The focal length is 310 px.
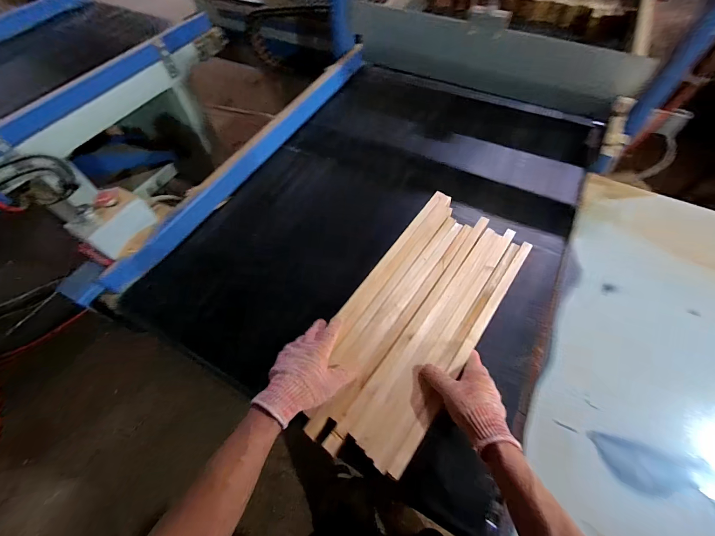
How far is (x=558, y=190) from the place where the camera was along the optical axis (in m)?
0.810

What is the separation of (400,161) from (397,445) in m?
0.677

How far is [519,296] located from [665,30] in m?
1.667

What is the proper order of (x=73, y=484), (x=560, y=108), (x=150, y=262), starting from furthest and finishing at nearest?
1. (x=73, y=484)
2. (x=560, y=108)
3. (x=150, y=262)

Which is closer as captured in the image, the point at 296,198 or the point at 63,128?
the point at 296,198

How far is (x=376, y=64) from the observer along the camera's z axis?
118.8 cm

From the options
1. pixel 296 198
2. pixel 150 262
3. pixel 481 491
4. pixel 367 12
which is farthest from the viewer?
pixel 367 12

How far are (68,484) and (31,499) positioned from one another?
16.7 centimetres

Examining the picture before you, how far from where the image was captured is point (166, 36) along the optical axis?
1240 millimetres

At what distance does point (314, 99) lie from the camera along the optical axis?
985mm

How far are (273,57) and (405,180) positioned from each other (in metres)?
1.736

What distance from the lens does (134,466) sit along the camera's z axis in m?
1.356

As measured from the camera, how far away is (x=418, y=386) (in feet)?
1.628

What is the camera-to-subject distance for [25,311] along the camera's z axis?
155.0cm

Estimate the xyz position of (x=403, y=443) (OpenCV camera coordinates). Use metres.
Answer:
(0.068, 0.257, 0.457)

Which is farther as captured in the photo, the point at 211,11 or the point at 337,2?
the point at 211,11

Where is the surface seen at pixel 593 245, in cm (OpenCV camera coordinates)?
(51.7, -5.0, 68.3)

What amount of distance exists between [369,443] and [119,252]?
628mm

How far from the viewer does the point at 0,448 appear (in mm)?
1360

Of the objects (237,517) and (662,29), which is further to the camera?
(662,29)

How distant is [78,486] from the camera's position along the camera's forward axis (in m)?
1.335

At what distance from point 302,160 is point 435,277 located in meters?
0.545

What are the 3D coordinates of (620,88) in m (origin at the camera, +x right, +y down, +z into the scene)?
(0.749, -0.510, 0.886)
